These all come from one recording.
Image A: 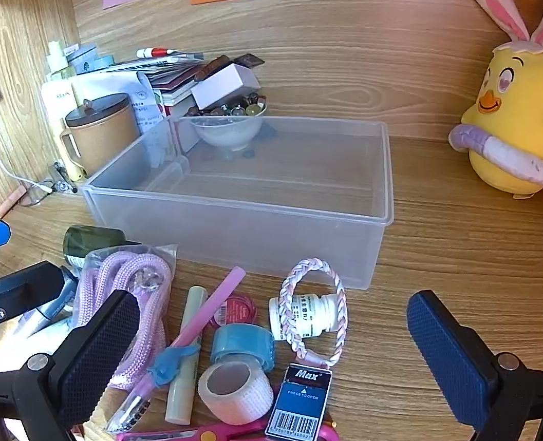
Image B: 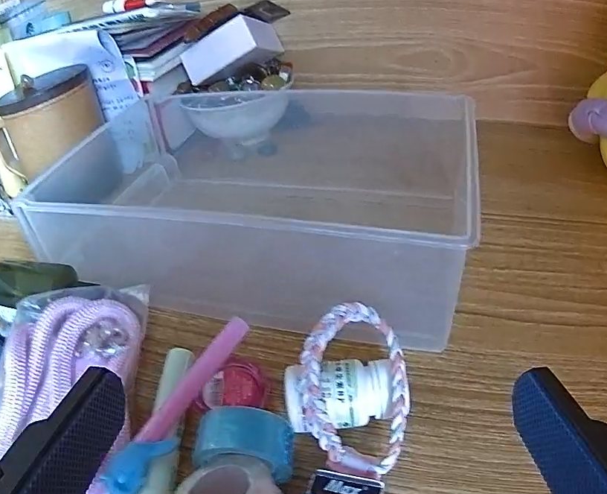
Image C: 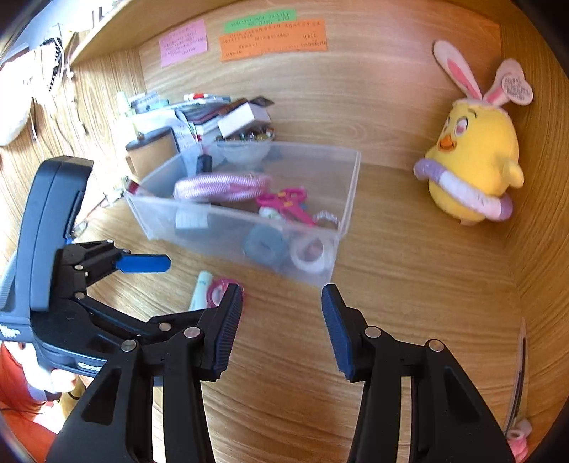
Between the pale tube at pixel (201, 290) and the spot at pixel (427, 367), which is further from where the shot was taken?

pale tube at pixel (201, 290)

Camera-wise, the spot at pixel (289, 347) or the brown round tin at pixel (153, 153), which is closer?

spot at pixel (289, 347)

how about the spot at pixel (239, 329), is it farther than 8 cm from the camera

Yes.

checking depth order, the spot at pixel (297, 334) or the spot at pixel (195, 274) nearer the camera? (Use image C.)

spot at pixel (297, 334)

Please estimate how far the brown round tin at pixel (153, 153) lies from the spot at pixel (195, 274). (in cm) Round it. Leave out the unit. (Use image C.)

22

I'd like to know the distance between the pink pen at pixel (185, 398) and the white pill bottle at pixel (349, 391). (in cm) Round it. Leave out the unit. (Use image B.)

7

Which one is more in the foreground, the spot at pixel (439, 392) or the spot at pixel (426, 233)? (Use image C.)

spot at pixel (439, 392)

